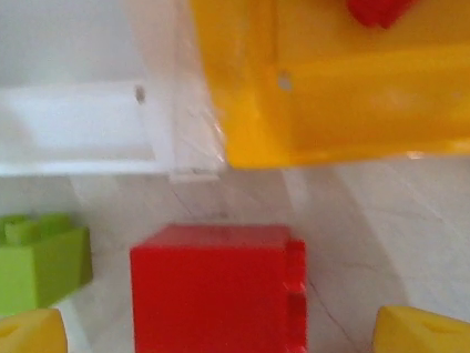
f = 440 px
Operator: Suppose the picture is mirrored left-to-right. Is the lime green brick at (x=28, y=269) then to the right or left of the red block at (x=220, y=305)?
Robot: right
Operator: Which way in the image should the red block at (x=220, y=305) be dragged so it ends up nearer the lime green brick at (x=28, y=269), left or right?
Robot: left
